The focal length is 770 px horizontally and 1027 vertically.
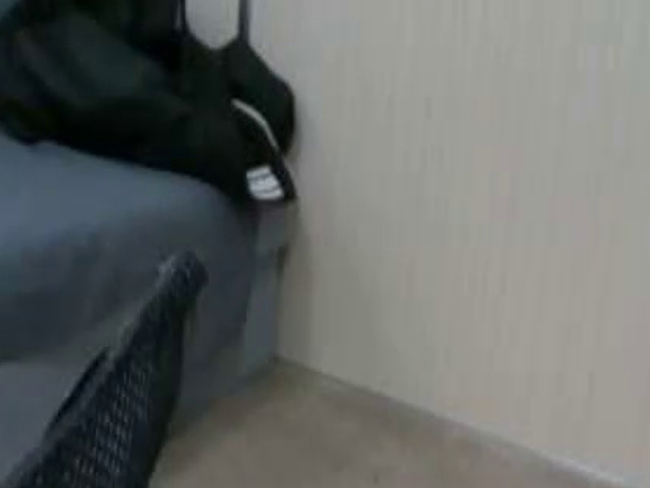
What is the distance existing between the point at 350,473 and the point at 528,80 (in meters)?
0.514

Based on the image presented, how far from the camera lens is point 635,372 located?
1115 millimetres

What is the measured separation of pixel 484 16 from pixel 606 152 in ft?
0.795

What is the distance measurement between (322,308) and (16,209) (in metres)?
0.556

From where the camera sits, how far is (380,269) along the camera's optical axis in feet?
4.270

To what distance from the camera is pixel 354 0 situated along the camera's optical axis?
1.263m

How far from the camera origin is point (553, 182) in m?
1.141

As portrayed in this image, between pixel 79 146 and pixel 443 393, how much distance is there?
61.8 centimetres

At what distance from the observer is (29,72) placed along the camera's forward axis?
1207 millimetres

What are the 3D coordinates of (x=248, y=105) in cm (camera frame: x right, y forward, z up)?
(-11.4, 127.8, 16.1)

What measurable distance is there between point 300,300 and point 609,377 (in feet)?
1.787

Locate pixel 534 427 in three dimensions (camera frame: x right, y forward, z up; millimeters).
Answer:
(339, 1204, -225)

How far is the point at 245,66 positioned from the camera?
129.5cm

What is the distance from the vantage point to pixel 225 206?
114.2cm

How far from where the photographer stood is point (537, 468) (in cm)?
118.1

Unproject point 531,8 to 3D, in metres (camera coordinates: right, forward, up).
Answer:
(0.306, 1.127, 0.262)

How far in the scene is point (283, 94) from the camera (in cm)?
130.2

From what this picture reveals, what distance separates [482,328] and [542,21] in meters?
0.374
